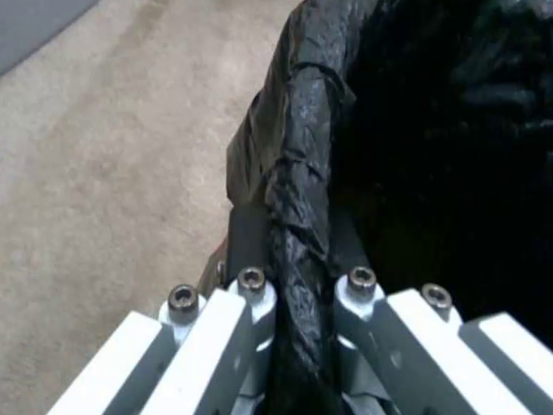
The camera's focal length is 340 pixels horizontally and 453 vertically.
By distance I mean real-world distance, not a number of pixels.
(1) Tell me the distance between the point at column 363, row 2 and the point at column 10, row 114. Round it.
Solution: 52cm
(2) the point at column 363, row 2 further from lens than the point at column 182, row 151
Write 1 for yes and 0 for no.
Solution: 0
(3) Which is at less depth: the point at column 84, row 63 or the point at column 10, row 114?
Solution: The point at column 10, row 114
(4) I need to know if the point at column 4, row 132 is closer than 80cm to the camera. Write 1 for yes and 0 for no.
Solution: 1
(5) How far do you reckon the point at column 182, row 151 is from the point at column 41, row 34? Round it.
Solution: 28cm
(6) Next: the point at column 41, row 34 or the point at column 16, row 244, which is closer to the camera?
Solution: The point at column 16, row 244
